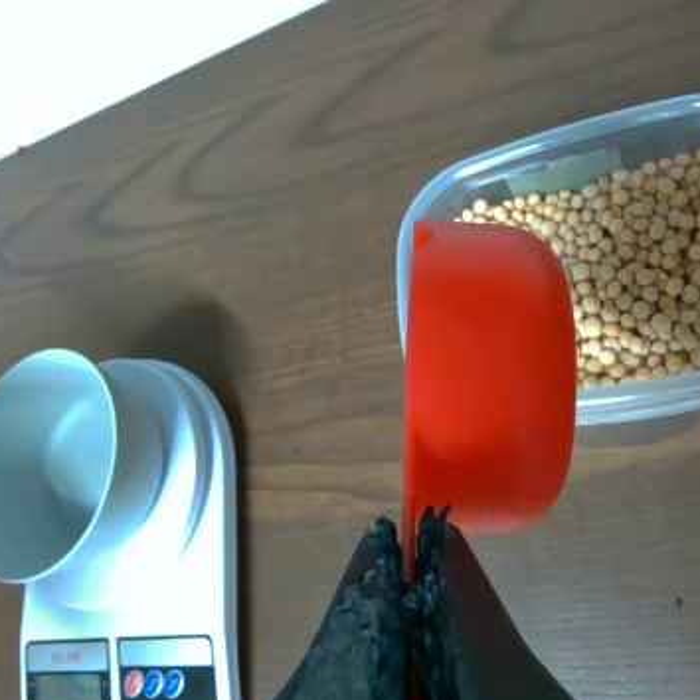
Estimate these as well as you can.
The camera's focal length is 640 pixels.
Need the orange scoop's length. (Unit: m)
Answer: 0.055
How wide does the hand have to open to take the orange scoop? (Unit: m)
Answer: 0.028
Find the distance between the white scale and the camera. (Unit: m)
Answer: 0.353
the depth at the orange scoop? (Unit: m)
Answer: 0.101
